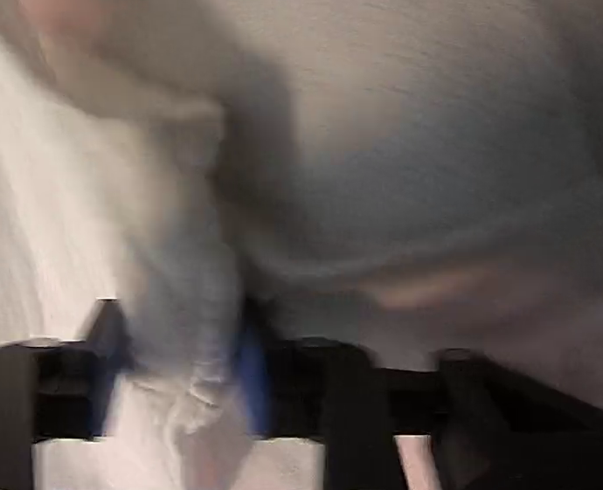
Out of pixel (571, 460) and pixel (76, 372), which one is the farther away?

pixel (76, 372)

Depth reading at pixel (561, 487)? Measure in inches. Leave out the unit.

2.6

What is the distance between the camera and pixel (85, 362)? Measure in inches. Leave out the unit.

4.0

